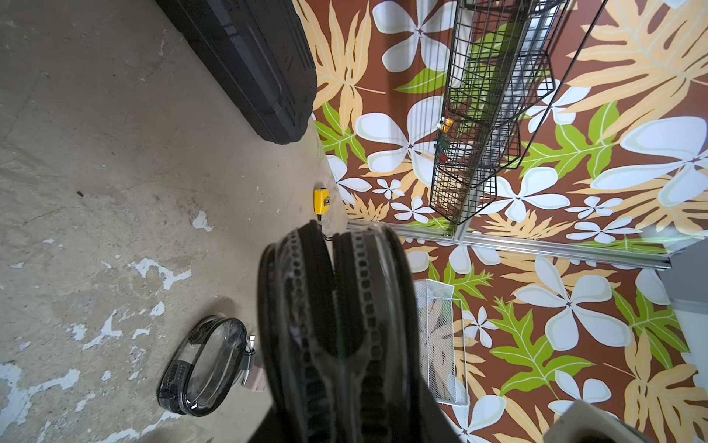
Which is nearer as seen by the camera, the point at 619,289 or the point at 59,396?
the point at 59,396

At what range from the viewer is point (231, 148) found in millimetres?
338

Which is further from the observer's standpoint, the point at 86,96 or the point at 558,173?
the point at 558,173

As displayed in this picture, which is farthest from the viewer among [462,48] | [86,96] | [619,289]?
[619,289]

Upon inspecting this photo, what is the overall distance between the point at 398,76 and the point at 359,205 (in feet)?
1.483

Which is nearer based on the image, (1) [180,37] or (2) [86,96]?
(2) [86,96]

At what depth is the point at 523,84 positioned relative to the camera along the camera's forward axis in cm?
38.9

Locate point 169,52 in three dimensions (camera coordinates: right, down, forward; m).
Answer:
(-0.182, -0.155, 0.248)

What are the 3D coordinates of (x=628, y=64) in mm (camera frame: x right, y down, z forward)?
(401, -209, 358)

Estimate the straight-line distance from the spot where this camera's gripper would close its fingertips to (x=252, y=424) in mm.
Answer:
496

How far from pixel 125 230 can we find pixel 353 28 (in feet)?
1.349

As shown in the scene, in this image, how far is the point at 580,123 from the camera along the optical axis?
44.4 cm

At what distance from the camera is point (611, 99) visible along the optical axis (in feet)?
1.314

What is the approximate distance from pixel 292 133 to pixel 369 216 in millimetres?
576

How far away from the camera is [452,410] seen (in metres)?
0.640

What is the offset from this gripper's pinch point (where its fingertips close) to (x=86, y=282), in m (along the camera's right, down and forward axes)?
(-0.217, -0.002, 0.108)

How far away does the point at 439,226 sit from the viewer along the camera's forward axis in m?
0.859

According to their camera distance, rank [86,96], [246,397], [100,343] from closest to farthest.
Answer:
[86,96] → [100,343] → [246,397]

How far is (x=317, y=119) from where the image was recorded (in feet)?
1.920

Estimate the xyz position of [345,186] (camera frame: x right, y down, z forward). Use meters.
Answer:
(-0.019, -0.095, 0.788)

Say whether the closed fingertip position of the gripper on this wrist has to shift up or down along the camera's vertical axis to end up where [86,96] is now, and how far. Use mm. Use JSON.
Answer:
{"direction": "up", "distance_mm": 139}

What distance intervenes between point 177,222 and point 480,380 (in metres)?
0.772

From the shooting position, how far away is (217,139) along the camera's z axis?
1.032 ft

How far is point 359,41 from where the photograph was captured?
16.66 inches

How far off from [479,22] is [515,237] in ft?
2.140

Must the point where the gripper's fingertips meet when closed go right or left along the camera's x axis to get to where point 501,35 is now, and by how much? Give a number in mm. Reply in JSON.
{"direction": "right", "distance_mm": 212}

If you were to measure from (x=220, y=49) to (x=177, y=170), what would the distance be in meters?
0.126
